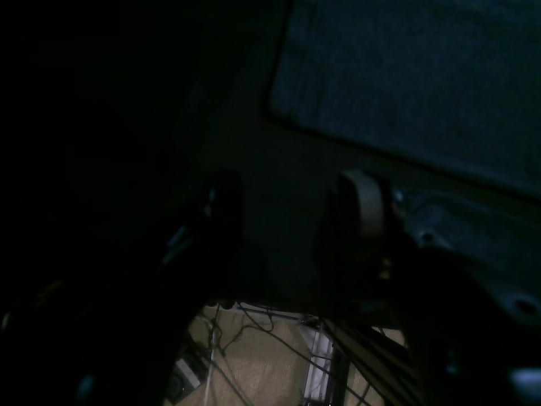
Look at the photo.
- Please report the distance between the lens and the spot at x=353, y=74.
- Roughly 20.7 centimeters
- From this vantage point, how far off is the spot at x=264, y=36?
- Roughly 20.7 centimeters
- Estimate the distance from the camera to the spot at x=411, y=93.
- Roughly 20.9 centimeters
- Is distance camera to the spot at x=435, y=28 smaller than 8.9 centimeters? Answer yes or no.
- No
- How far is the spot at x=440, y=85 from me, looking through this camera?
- Roughly 21.2 centimeters
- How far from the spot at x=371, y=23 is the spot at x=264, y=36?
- Roughly 7.8 centimeters
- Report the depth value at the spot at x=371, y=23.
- Roughly 21.4 centimeters
